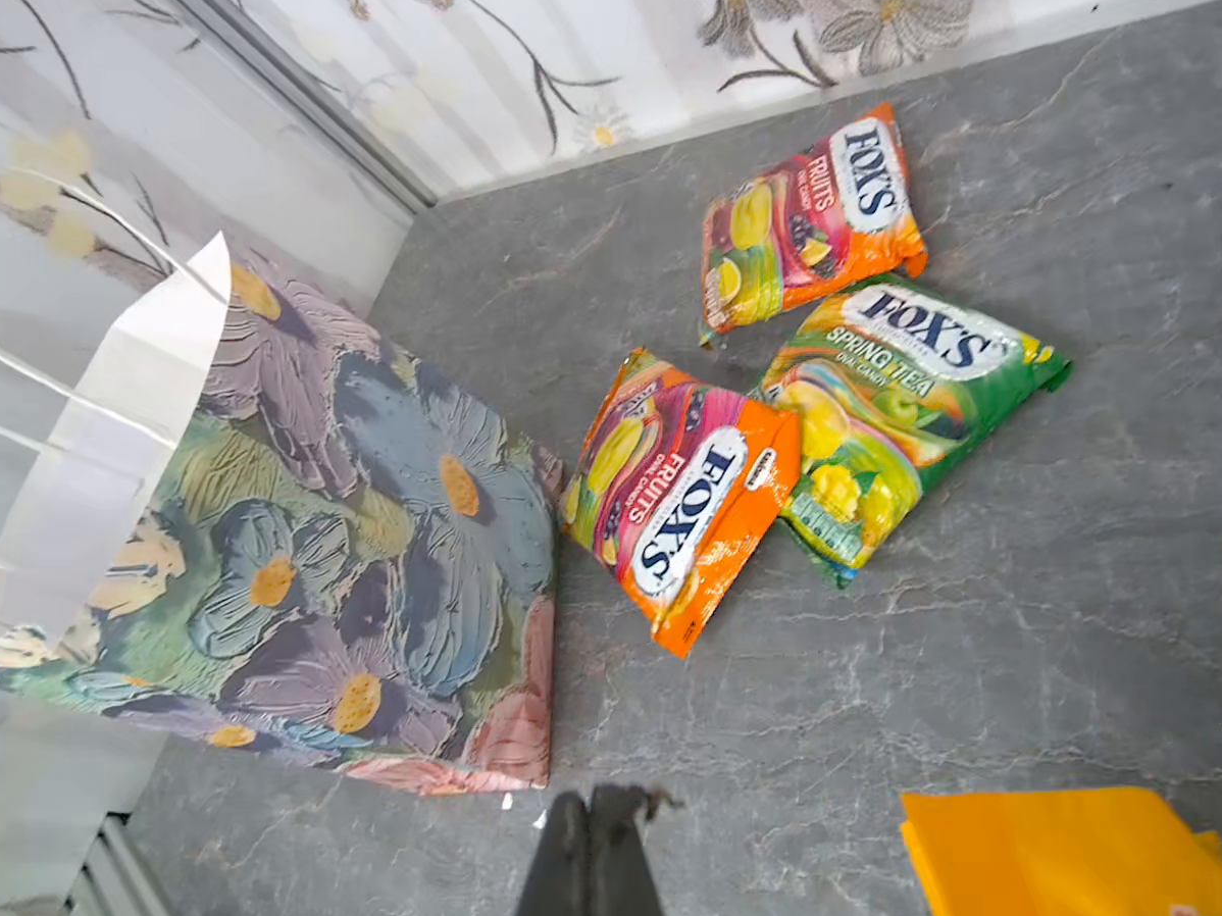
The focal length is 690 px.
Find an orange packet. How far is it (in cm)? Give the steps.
Pixel: (679, 490)
Opposite edges: (626, 590), (726, 390)
Span in pixels = sqrt((726 - 626)^2 + (590 - 390)^2) = 224 px
Physical span: about 12.0 cm
Depth = focal length * physical span / span in pixels = 690 * 12.0 / 224 = 37.0 cm
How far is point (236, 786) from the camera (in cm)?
60.2
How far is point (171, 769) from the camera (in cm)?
67.6
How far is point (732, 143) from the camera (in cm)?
55.5
